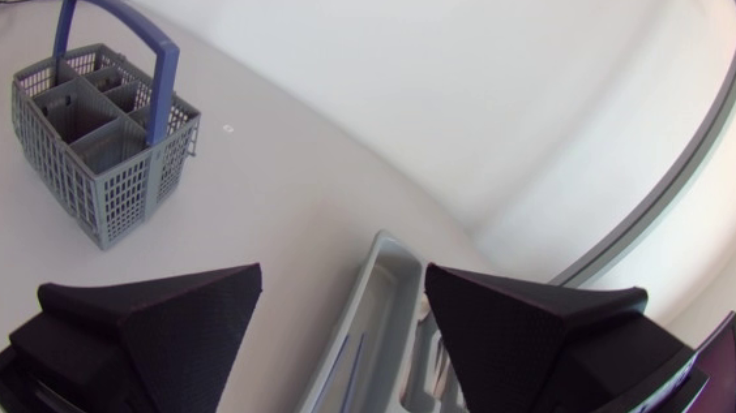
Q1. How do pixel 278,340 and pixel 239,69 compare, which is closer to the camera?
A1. pixel 278,340

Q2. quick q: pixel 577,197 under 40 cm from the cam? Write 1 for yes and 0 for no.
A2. 0

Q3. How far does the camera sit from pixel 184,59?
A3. 52.0 cm

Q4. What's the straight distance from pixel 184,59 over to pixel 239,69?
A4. 14.8 cm

